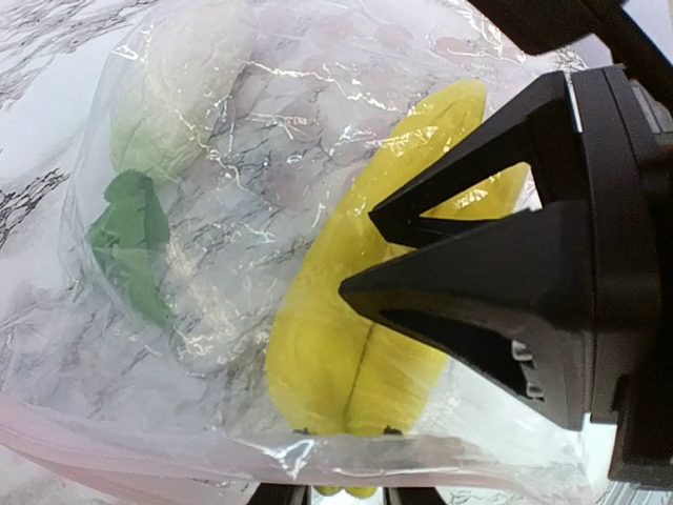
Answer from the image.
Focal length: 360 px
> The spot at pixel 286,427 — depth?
I'd say 14.1 centimetres.
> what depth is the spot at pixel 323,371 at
Close to 11.5 centimetres.
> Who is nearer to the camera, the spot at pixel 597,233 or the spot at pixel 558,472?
The nearer one is the spot at pixel 597,233.
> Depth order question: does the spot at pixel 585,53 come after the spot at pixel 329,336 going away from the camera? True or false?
True
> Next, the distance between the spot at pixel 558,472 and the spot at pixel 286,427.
roughly 17.9 centimetres
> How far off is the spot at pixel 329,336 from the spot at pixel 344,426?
My estimate is 3.2 centimetres.
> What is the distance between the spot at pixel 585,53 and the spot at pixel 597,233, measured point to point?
Roughly 51.6 centimetres.
